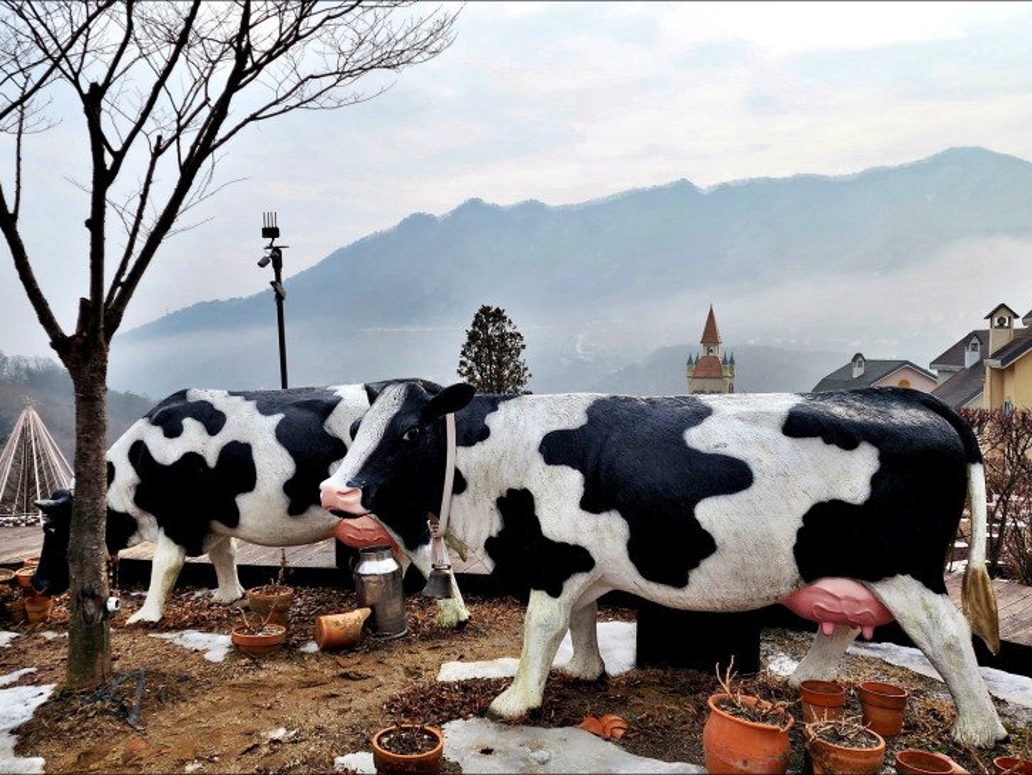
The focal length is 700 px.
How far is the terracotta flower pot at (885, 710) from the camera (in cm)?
354.5
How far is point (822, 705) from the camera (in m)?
3.65
